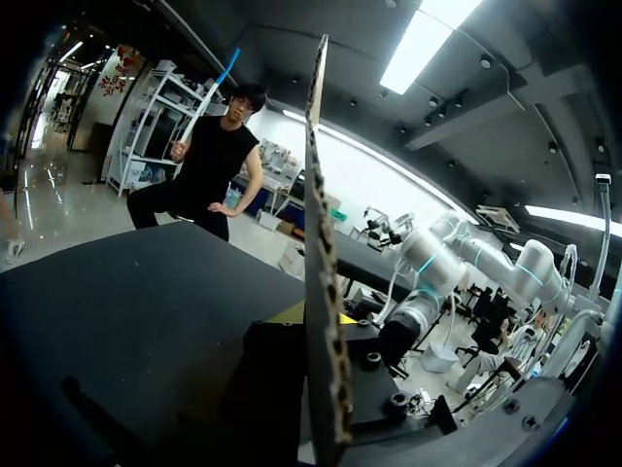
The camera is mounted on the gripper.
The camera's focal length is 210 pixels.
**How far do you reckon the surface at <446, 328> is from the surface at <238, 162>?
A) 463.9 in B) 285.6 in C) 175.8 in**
C)

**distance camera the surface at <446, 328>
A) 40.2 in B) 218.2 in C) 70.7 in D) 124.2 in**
D)

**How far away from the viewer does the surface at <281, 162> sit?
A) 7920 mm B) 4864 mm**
B)

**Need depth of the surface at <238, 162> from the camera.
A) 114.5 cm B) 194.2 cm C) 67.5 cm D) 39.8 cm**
A)

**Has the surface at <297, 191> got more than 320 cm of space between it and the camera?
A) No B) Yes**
B)

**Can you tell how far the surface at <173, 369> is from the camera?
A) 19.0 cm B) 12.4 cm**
A)

